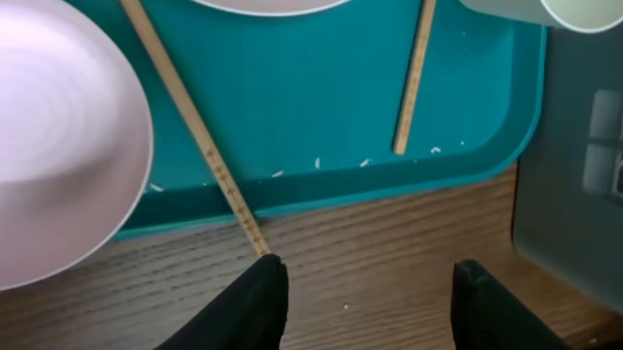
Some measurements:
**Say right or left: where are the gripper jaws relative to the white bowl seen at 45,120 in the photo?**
right

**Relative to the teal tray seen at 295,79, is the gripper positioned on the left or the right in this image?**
right

